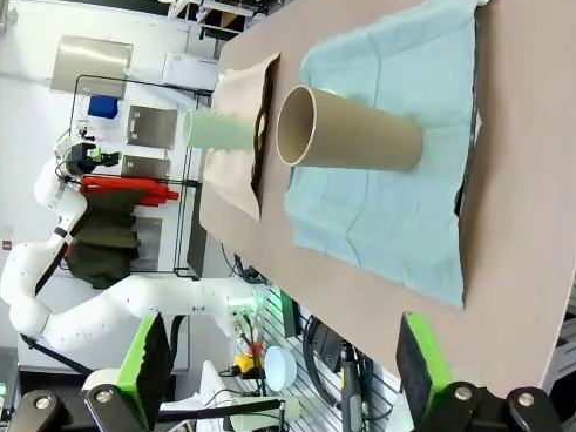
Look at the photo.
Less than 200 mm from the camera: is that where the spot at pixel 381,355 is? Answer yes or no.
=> no
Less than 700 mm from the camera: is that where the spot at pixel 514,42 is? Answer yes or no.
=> yes
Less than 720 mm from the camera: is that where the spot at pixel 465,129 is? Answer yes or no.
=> yes
